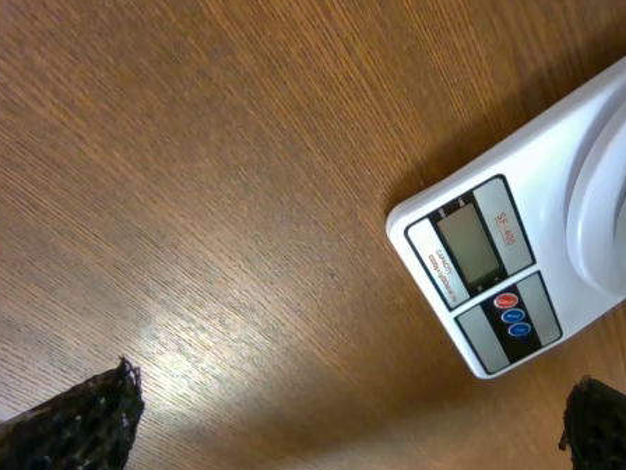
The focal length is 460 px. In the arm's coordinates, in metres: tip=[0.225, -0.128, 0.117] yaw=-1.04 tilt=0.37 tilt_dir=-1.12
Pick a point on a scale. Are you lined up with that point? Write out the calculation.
Scale: pixel (502, 237)
Going straight down, the gripper lands at: (255, 186)
Error right in the image ≈ 0.121 m
Error up in the image ≈ -0.036 m
Image right, in the arm's axes = (cos(yaw), sin(yaw)) = (cos(-1.04), sin(-1.04)) = (0.506, -0.862)
Image up, in the arm's axes = (-sin(yaw), cos(yaw)) = (0.862, 0.506)
Move = error right × image right + error up × image up = 0.121 × (0.506, -0.862) + (-0.036) × (0.862, 0.506) = (0.030, -0.123) m
Target = tip + move = (0.225, -0.128) + (0.030, -0.123) = (0.255, -0.251) m
Distance to move = √(0.030² + (-0.123)²) = 0.127 m
Lined up (within 0.02 m)? 0.127 ≥ 0.02, so no
